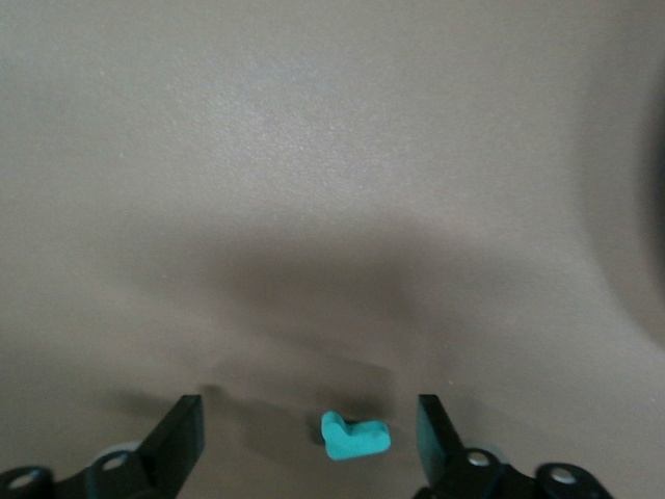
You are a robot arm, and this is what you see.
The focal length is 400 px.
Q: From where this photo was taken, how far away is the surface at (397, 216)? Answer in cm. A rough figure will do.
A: Close to 15 cm.
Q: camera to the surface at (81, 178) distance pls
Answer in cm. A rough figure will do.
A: It's roughly 15 cm from the lens.
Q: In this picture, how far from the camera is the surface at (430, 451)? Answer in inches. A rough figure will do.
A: Maybe 5 in.
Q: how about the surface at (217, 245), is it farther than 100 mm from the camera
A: Yes
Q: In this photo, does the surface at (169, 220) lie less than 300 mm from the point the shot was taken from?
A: Yes
